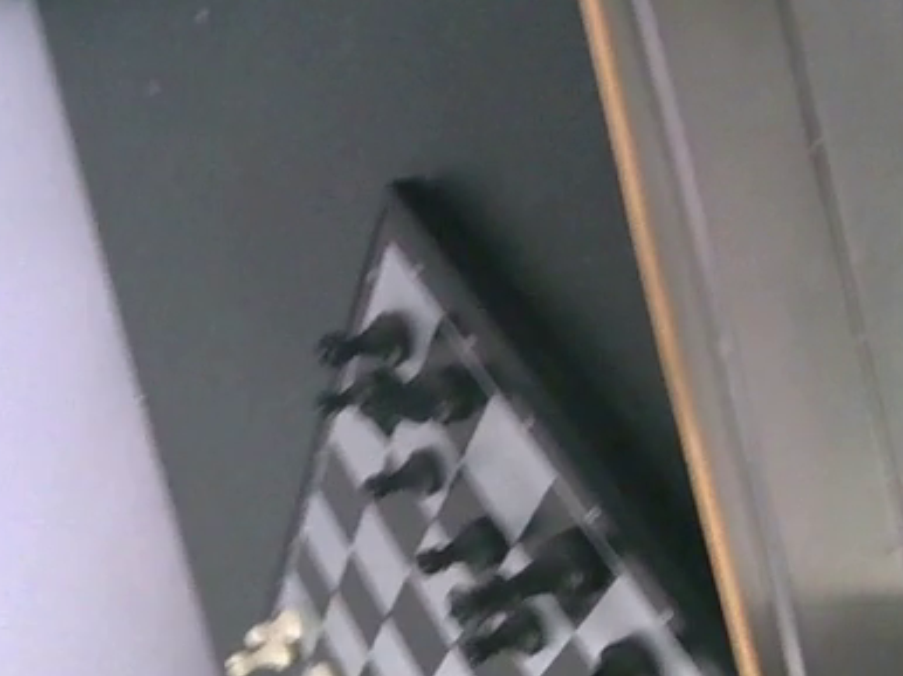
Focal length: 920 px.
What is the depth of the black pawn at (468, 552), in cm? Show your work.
Real size ≈ 2.4 cm
Opposite edges: (431, 574), (501, 533)
Size in the image = √((501 - 431)² + (574 - 533)²) = 81 px
Depth = focal length · real size / size in the image = 920 · 2.4 / 81 = 27.3 cm
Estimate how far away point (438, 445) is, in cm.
28.9
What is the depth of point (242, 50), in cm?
37.6
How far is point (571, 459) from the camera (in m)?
0.239
